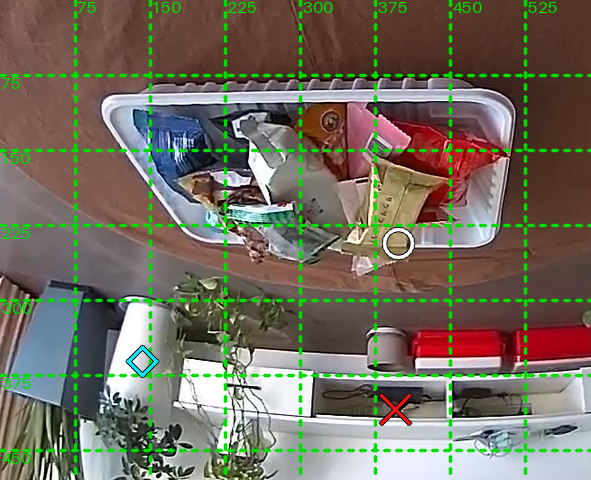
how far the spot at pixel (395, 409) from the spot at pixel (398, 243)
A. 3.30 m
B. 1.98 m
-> B
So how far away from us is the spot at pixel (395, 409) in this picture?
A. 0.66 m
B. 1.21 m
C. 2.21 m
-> C
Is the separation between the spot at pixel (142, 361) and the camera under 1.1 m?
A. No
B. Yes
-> A
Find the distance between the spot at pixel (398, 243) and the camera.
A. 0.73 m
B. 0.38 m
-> B
